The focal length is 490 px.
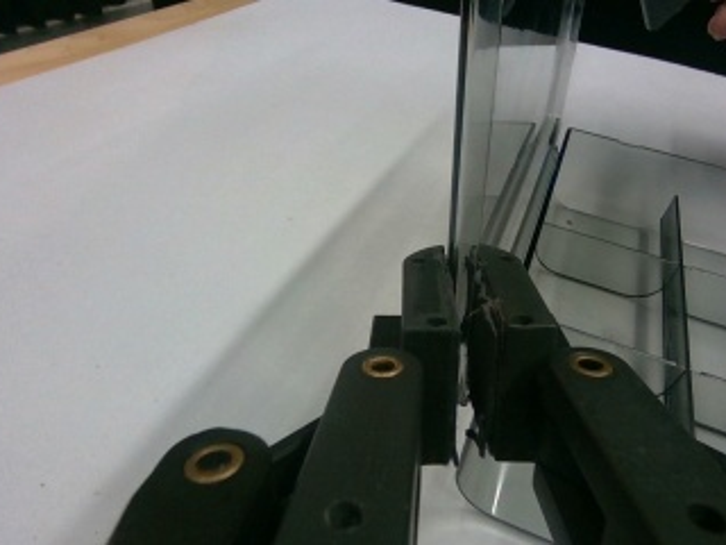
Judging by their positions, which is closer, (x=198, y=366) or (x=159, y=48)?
(x=198, y=366)

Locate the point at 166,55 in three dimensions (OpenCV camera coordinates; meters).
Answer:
(-0.148, -0.165, 0.390)

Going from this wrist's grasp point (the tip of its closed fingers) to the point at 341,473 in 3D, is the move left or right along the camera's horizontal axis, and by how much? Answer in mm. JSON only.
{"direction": "left", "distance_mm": 23}

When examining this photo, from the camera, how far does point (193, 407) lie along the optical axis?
0.167 meters

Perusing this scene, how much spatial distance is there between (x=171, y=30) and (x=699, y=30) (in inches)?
19.02

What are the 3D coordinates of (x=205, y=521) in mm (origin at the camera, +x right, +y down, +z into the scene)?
(-16, 25, 52)

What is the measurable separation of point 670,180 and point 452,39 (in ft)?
0.995

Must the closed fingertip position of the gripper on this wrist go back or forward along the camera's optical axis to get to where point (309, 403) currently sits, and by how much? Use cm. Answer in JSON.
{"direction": "forward", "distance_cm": 5.7}

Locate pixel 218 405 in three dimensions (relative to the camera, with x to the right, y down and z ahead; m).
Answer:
(-0.047, 0.044, 0.168)

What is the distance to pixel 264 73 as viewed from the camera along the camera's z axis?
1.233 ft

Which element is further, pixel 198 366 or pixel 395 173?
pixel 395 173

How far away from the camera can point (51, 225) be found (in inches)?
9.20

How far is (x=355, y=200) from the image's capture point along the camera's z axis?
259 millimetres

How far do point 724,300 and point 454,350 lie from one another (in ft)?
0.590

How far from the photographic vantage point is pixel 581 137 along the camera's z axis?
23.2 cm

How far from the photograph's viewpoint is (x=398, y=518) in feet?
0.158

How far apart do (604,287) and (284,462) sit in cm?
19.4

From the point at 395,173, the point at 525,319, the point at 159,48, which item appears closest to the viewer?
the point at 525,319

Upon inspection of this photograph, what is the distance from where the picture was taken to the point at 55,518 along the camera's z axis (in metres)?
0.141

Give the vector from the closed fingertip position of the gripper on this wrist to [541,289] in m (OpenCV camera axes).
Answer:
(0.059, 0.000, 0.101)

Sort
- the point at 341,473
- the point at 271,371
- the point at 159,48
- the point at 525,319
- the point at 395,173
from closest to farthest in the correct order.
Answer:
1. the point at 341,473
2. the point at 525,319
3. the point at 271,371
4. the point at 395,173
5. the point at 159,48

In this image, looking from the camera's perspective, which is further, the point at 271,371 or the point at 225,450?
the point at 271,371

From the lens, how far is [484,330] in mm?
83

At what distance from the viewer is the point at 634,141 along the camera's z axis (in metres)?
0.327

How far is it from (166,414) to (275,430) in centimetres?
3.6

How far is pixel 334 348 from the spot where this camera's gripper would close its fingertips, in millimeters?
84

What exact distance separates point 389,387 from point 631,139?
0.338m
